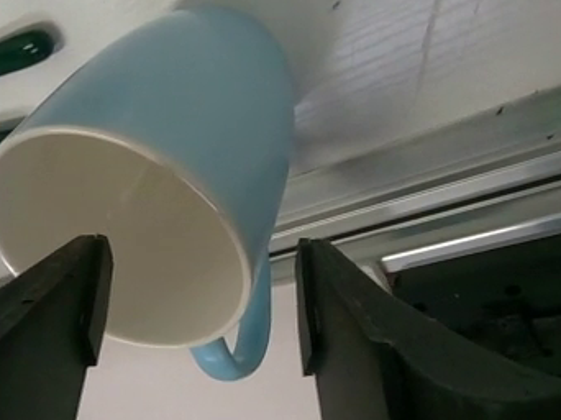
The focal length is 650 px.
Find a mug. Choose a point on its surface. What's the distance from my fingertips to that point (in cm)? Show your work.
Where the fingertips would meet: at (200, 252), depth: about 14.9 cm
Mug: at (158, 150), depth: about 15.3 cm
Forward = object depth - fingertip depth = 15.3 - 14.9 = 0.4 cm
Right of the fingertips: about -1.0 cm
Down from the fingertips: about -2.4 cm
Distance = sqrt(forward^2 + right^2 + down^2) = sqrt(0.4^2 + (-1.0)^2 + (-2.4)^2) = 2.6 cm
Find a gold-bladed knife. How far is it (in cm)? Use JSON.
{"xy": [23, 50], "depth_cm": 26.9}
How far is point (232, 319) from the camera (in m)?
0.179
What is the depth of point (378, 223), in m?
0.280
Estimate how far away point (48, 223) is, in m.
0.199
